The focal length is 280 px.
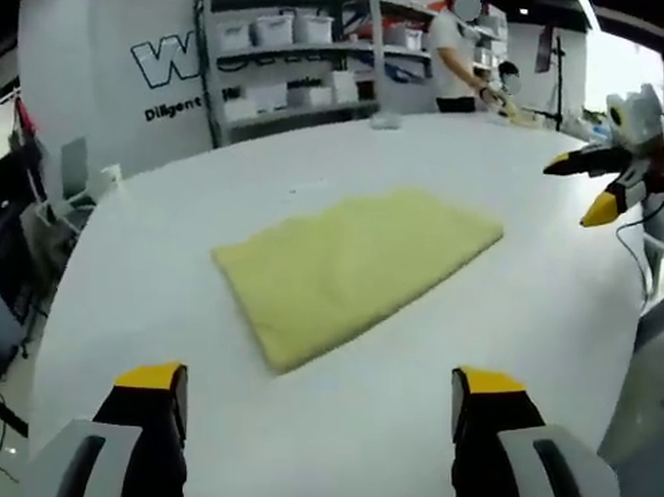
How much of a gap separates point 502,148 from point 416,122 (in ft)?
1.526

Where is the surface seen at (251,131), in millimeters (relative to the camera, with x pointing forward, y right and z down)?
(2427, -743, -1086)

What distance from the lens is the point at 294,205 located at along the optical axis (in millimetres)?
487

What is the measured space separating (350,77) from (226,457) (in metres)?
2.751

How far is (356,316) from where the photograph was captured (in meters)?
0.269

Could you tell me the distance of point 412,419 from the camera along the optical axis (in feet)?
0.591

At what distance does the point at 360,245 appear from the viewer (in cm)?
36.3

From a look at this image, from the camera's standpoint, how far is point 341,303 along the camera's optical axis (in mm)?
282

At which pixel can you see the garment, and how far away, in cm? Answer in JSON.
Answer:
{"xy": [356, 265], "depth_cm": 33.1}

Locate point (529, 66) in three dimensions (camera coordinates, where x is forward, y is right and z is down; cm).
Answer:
(335.9, 355.2, -319.7)

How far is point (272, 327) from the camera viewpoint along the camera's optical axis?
25.7 cm

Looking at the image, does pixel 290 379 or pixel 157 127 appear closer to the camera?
pixel 290 379

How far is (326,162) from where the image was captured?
68.2 centimetres

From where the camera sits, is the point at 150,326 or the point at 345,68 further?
the point at 345,68

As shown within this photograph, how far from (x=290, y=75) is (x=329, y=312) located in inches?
112.84

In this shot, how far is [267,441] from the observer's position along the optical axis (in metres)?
0.171

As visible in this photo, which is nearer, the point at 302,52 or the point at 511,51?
the point at 302,52

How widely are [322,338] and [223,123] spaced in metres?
2.032
